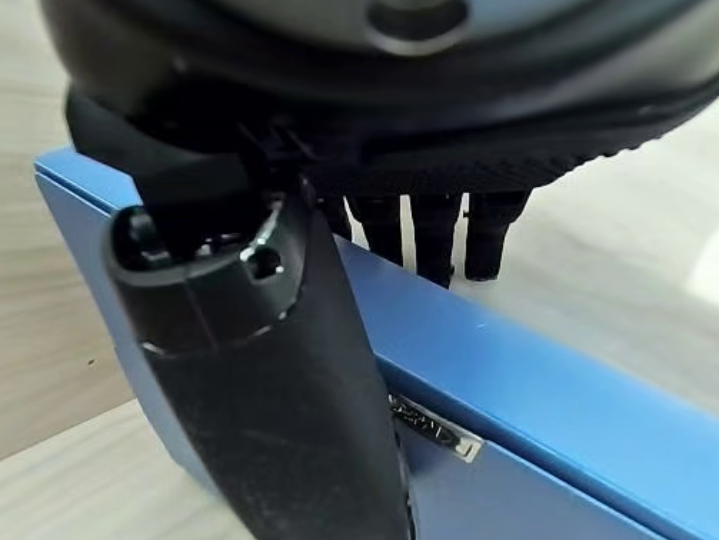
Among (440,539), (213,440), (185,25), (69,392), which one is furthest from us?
(69,392)

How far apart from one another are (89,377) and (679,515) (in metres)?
0.302

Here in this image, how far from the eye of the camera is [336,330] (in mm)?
66

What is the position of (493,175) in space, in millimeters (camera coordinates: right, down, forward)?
(22, -15, 72)

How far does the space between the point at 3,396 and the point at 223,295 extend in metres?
0.254

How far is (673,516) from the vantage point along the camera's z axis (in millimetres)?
67

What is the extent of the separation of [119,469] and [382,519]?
0.786ft

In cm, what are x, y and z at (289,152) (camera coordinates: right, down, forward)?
(-1.0, -1.6, 6.2)

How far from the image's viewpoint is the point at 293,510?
0.249ft

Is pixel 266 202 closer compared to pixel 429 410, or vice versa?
pixel 266 202

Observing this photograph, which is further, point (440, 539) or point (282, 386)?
point (440, 539)

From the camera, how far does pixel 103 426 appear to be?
0.279m

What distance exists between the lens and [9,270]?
211 millimetres

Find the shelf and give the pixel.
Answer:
[15,517]

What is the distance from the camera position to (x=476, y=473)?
0.084 m

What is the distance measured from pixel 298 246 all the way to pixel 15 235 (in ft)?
0.667

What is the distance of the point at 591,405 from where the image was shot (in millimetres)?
80

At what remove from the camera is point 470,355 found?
8.7 centimetres
